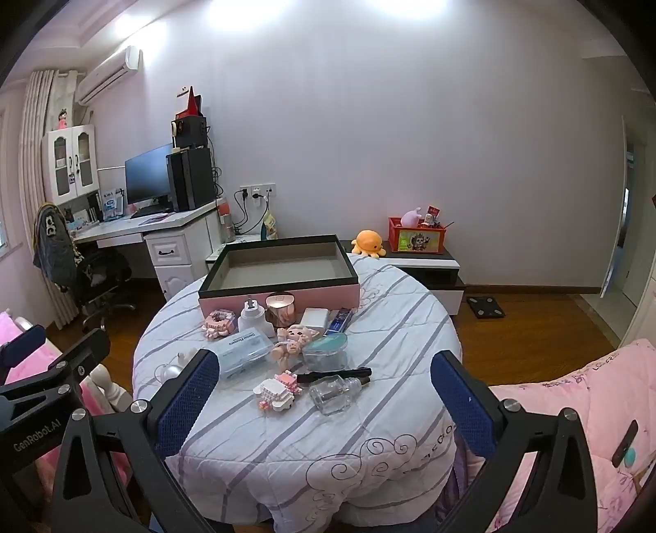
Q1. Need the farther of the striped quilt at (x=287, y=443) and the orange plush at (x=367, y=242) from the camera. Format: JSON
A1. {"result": "orange plush"}

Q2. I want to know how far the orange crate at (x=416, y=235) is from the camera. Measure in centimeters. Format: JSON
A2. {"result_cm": 140.4}

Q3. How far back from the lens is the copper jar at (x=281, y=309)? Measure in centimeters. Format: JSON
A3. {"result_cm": 38.2}

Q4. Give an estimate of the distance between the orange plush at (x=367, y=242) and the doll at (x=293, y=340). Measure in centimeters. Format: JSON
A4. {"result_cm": 111.1}

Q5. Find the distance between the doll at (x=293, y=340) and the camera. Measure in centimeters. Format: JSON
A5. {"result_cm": 33.3}

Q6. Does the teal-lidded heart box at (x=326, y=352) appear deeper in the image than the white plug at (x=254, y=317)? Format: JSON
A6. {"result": false}

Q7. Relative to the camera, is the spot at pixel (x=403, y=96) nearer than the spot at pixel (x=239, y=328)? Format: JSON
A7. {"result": false}

